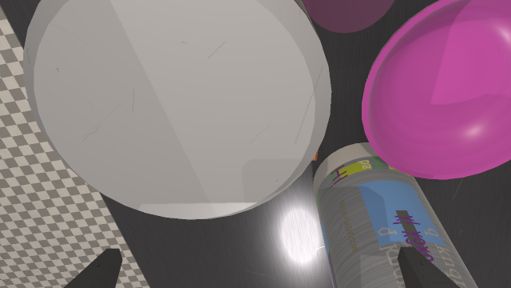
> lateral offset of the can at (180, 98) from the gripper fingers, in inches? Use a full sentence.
The side offset from the fingertips to the can at (180, 98) works out to 0.7 inches to the left.
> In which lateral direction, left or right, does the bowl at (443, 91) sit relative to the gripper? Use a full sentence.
For alignment with the bowl at (443, 91), the direction of travel is right.
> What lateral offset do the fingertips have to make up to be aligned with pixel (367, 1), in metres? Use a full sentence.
The lateral shift required before the jaws line up with pixel (367, 1) is 0.042 metres to the right.
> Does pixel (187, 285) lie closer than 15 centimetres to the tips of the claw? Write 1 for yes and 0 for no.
0
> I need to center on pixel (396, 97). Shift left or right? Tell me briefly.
To grasp pixel (396, 97), the jaws have to slide right.
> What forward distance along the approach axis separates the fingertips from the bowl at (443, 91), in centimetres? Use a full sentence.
Counting only the direction the gripper points, the bowl at (443, 91) is ahead of the jaw tips by 9.6 centimetres.
